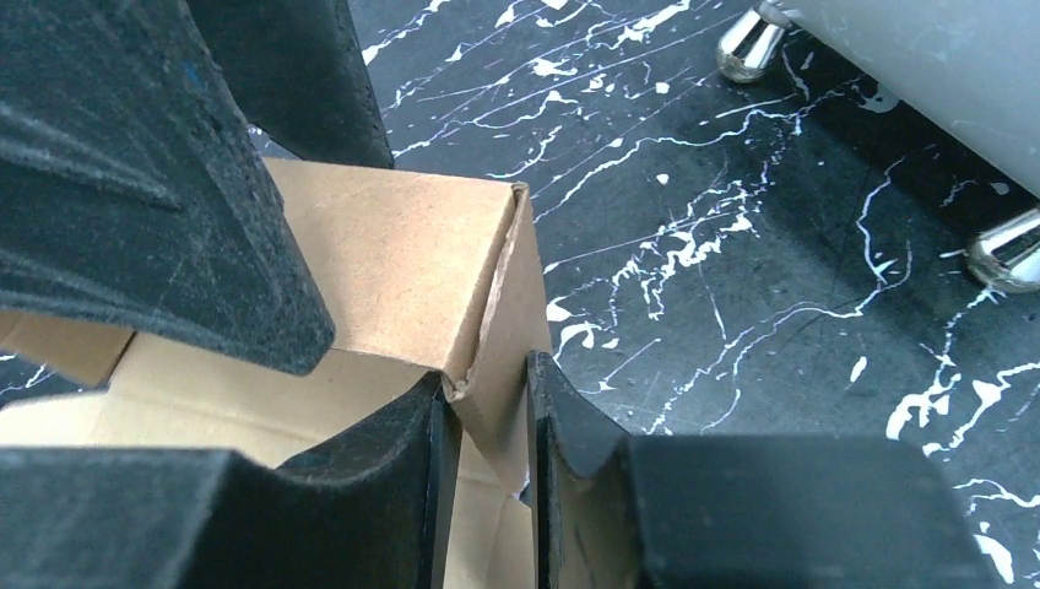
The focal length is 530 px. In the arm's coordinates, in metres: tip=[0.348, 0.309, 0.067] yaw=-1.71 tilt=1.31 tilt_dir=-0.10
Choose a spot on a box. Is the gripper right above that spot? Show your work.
Box: pixel (417, 239)
Going straight down, the gripper lands at: (493, 362)
Offset right in the image: about -0.008 m
Offset up in the image: about 0.014 m
Image right, in the arm's axes = (cos(yaw), sin(yaw)) = (cos(-1.71), sin(-1.71)) = (-0.139, -0.990)
Image up, in the arm's axes = (-sin(yaw), cos(yaw)) = (0.990, -0.139)
Move = offset right * image right + offset up * image up = -0.008 * (-0.139, -0.990) + 0.014 * (0.990, -0.139) = (0.015, 0.006) m
New position = tip + move = (0.348, 0.309) + (0.015, 0.006) = (0.363, 0.315) m
Distance to move = sqrt(0.015^2 + 0.006^2) = 0.016 m
Lined up (within 0.02 m)? 0.016 < 0.02, so yes
